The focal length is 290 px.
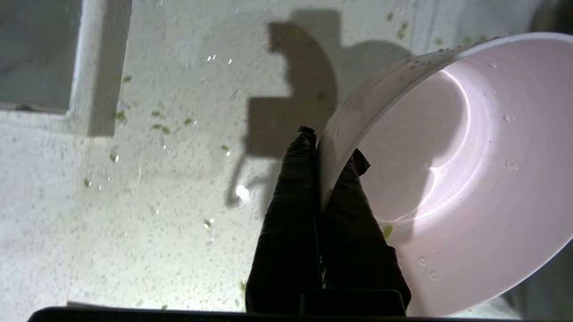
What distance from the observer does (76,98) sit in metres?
0.29

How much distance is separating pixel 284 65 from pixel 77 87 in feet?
0.68

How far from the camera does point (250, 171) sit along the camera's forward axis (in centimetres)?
30.7

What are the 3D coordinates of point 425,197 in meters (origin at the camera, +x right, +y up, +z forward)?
(0.088, -0.021, 0.184)

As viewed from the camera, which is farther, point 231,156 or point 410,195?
point 231,156

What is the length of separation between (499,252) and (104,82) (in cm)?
35.6

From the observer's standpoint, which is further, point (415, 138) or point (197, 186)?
point (197, 186)

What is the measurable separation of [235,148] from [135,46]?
0.14 metres

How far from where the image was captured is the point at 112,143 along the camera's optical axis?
29.7 centimetres

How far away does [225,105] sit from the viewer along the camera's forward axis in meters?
0.30

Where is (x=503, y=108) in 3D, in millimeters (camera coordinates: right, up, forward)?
(115, 30, 153)

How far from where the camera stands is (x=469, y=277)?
0.17 meters

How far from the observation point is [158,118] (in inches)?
11.73

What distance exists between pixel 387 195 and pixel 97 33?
314 mm

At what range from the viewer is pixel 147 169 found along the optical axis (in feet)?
0.99

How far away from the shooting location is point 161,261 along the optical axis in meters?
0.31

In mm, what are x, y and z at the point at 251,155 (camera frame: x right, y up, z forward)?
(-36, 10, 306)

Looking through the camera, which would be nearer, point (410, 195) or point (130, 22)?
point (410, 195)

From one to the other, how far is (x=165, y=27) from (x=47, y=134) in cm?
15.9

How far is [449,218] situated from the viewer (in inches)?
7.13

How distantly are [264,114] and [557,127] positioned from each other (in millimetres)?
227
